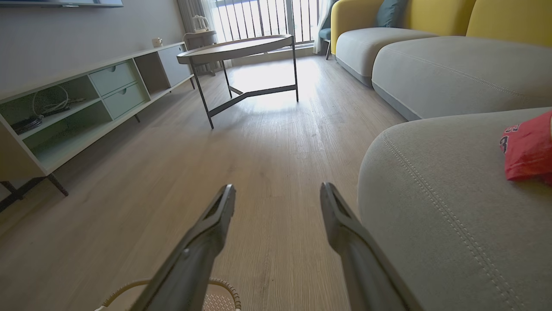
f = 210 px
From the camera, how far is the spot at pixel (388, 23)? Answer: Close to 194.5 centimeters.
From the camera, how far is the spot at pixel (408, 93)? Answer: Close to 100.6 centimeters.
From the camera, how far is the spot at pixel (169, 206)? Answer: Close to 87.0 centimeters.
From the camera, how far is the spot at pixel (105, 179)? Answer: Close to 113.0 centimeters.
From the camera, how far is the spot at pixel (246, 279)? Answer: Close to 56.8 centimeters.
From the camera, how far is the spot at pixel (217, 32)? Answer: Close to 290.8 centimeters.
